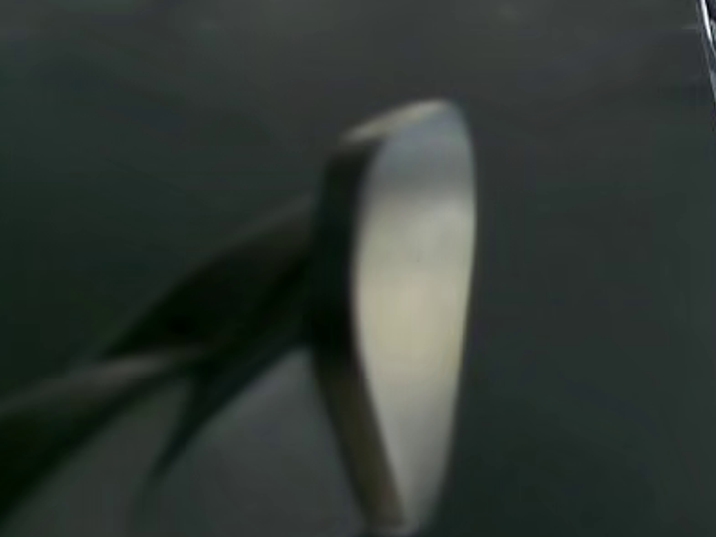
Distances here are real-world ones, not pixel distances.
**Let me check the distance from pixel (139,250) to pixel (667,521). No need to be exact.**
0.22 m.

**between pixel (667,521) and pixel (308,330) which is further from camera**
Pixel (667,521).

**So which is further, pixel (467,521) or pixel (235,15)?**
Pixel (235,15).

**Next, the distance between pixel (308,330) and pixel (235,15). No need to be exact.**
0.47 m.

